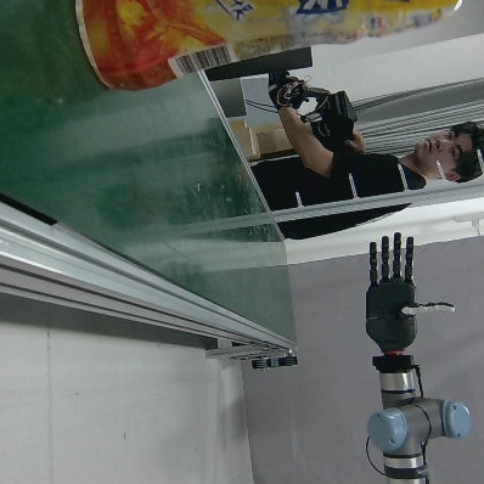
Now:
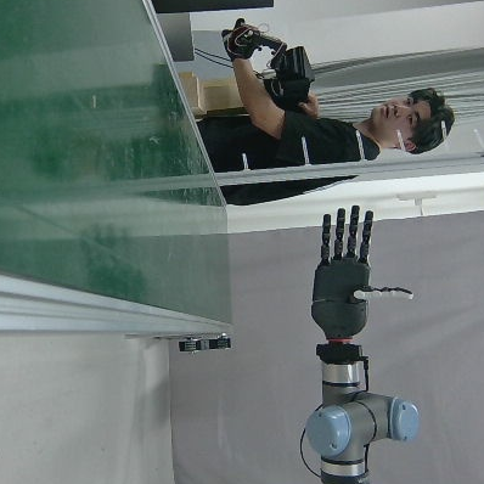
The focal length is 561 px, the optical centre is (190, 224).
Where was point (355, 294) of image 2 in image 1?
[403, 311]
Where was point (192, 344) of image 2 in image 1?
[263, 362]
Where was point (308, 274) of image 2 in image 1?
[362, 296]
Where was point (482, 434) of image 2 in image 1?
out of view
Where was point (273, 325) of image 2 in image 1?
[335, 345]
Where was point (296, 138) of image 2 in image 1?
[343, 174]
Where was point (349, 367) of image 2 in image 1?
[404, 376]
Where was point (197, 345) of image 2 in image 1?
[268, 363]
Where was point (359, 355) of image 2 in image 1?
[411, 364]
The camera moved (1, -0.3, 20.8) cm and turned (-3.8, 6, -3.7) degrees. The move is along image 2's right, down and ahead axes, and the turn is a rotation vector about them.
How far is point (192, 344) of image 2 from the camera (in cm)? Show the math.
Same point in image 1: (263, 362)
Lens distortion: small
Without the rotation = (263, 362) rotated by (3.8, -6, 3.7) degrees = (196, 325)
Disparity in y = 325 - 344 = -19 px
Pixels from centre = 325 - 224 = 101 px
Depth = (focal length × move down - pixels from centre × move ahead) / disparity = (561 × (-0.3) - 101 × 20.8) / (-19) = (-168.3 - 2100.8) / (-19) = -2269.1 / (-19) = 119.4 cm
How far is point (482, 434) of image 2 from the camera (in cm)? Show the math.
Same point in image 1: out of view, so can't triangulate
Depth ≈ 136.8 cm
